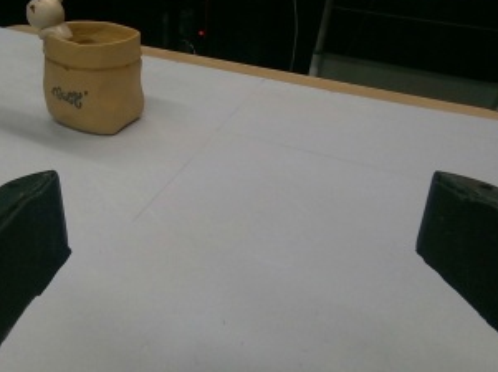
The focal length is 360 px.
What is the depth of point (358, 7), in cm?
148.8
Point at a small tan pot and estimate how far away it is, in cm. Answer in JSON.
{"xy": [93, 93], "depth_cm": 28.1}
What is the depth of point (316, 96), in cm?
39.7
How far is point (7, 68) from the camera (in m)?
0.428
